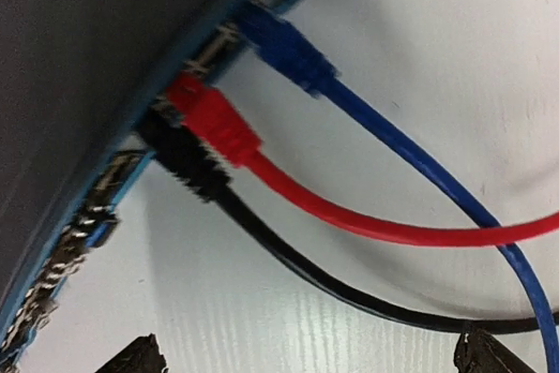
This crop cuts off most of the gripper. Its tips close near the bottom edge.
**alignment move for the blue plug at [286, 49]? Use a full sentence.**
In the wrist camera view, aligning the jaws with the blue plug at [286, 49] takes a move of 0.6cm left and 7.5cm up.

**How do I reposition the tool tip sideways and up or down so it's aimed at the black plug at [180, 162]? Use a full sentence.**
In its own frame, the gripper should go toward the black plug at [180, 162] by 3.7cm left and 4.5cm up.

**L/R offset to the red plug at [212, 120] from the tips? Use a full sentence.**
Taken left-right from the claw, the red plug at [212, 120] is located 2.6cm left.

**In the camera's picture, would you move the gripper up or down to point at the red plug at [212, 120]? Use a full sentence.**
To point right at the red plug at [212, 120], the image-frame shift for the gripper is up.

